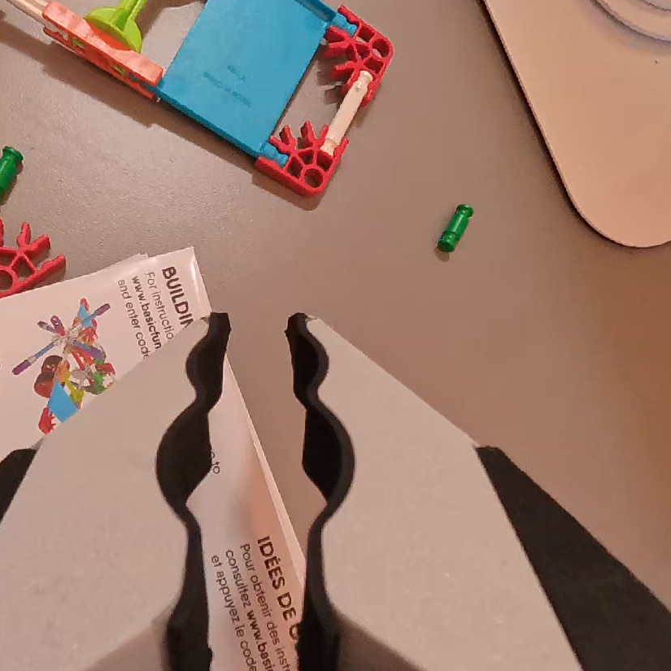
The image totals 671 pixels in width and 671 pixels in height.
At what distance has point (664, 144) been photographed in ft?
0.917

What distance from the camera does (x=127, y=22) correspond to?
20.4cm

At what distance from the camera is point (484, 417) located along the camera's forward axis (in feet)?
0.750

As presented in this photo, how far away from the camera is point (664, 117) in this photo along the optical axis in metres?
0.283

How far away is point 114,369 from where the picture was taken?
16.9 cm
